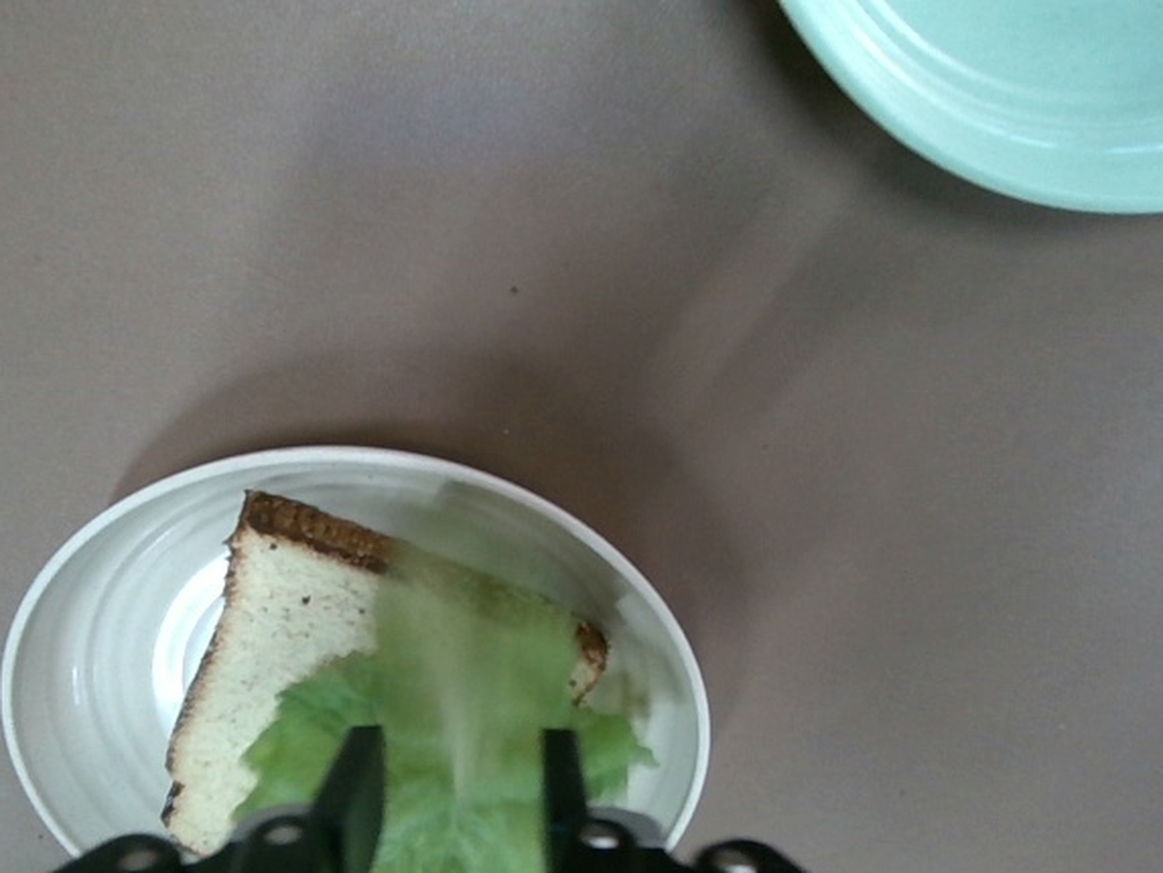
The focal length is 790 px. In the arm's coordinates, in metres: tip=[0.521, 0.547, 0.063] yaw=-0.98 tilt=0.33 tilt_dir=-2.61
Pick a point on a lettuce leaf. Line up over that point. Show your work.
Lettuce leaf: pixel (453, 772)
Spot straight below the gripper: (476, 665)
Gap right in the image ≈ -0.005 m
Gap up in the image ≈ -0.012 m
Image right, in the arm's axes = (cos(yaw), sin(yaw)) = (cos(-0.98), sin(-0.98)) = (0.557, -0.830)
Image up, in the arm's axes = (-sin(yaw), cos(yaw)) = (0.830, 0.557)
Move = gap right * image right + gap up * image up = -0.005 * (0.557, -0.830) + (-0.012) * (0.830, 0.557) = (-0.013, -0.003) m
Goal = tip + move = (0.521, 0.547) + (-0.013, -0.003) = (0.508, 0.544) m
Length of the move = sqrt((-0.013)^2 + (-0.003)^2) = 0.013 m
Lined up before moving (within 0.02 m)? 0.013 < 0.02, so yes
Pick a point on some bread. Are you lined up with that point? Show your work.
Bread: pixel (281, 630)
Spot straight below the gripper: (476, 665)
Gap right in the image ≈ -0.055 m
Gap up in the image ≈ -0.001 m
Image right, in the arm's axes = (cos(yaw), sin(yaw)) = (cos(-0.98), sin(-0.98)) = (0.557, -0.830)
Image up, in the arm's axes = (-sin(yaw), cos(yaw)) = (0.830, 0.557)
Move = gap right * image right + gap up * image up = -0.055 * (0.557, -0.830) + (-0.001) * (0.830, 0.557) = (-0.031, 0.045) m
Goal = tip + move = (0.521, 0.547) + (-0.031, 0.045) = (0.490, 0.592) m
Length of the move = sqrt((-0.031)^2 + 0.045^2) = 0.055 m
Lined up (within 0.02 m)? 0.055 >= 0.02, so no
